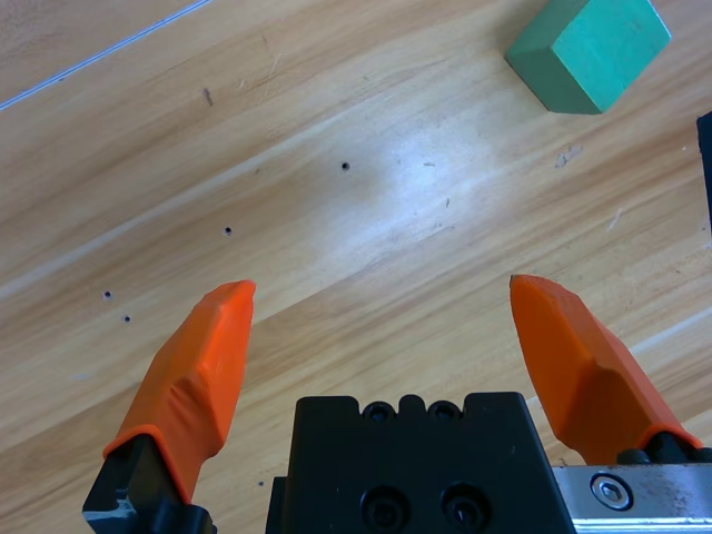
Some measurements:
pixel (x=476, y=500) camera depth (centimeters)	6.3
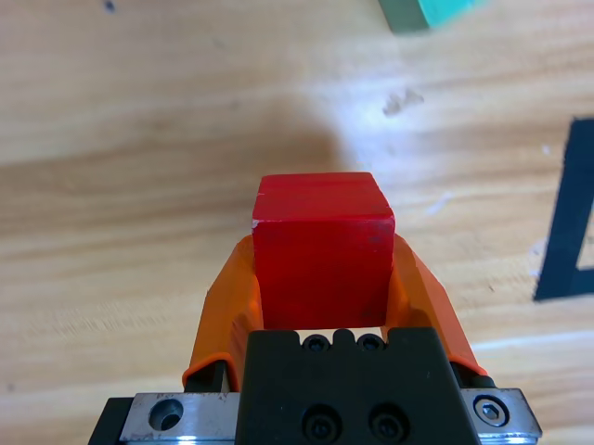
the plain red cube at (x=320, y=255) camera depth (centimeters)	11.0
